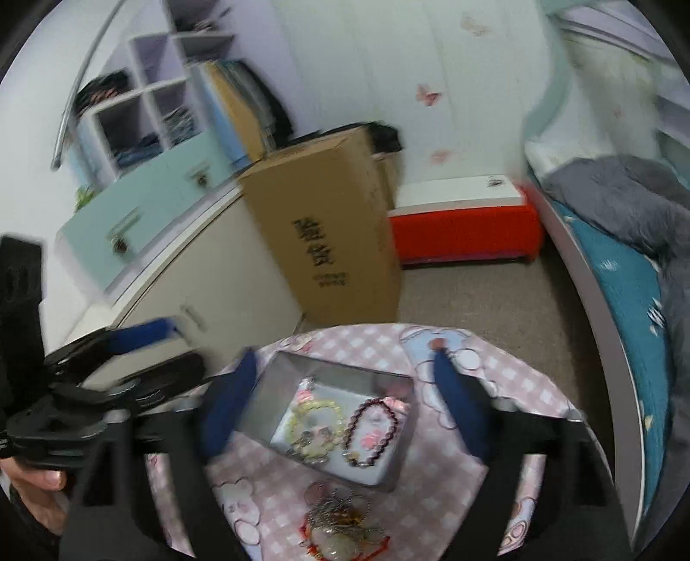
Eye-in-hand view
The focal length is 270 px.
Estimate how far from the lens the tin near x=267, y=414 is. No need to be exact. Say it as you would aloud. twenty-four centimetres
depth of pixel x=453, y=462
No need to be exact. Say it as you would aloud. eighteen centimetres
ok so pixel x=183, y=174 and the pink checked tablecloth near x=431, y=496, which one is further away from the camera in this shot pixel x=183, y=174
Depth reading at pixel x=255, y=293? No need to be exact. Say it as you would aloud. one hundred two centimetres
